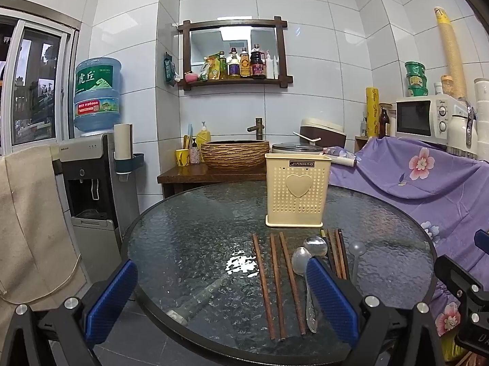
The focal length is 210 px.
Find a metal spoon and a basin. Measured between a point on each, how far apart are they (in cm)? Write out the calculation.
Metal spoon: pixel (302, 262), depth ≈ 30.1 cm
Basin: pixel (236, 155), depth ≈ 102.3 cm
Difference in the image plane ≈ 32.2 cm
Depth difference = 102.3 - 30.1 = 72.2 cm
Straight-line distance = √(difference in the image plane² + depth difference²) = √(32.2² + 72.2²) = 79.1 cm
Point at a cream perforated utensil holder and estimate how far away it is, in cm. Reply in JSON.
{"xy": [297, 191], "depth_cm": 42.5}
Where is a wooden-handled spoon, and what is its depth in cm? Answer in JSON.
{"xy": [315, 245], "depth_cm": 33.6}
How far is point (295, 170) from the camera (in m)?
0.412
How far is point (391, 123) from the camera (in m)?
0.920
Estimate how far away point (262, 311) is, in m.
0.236
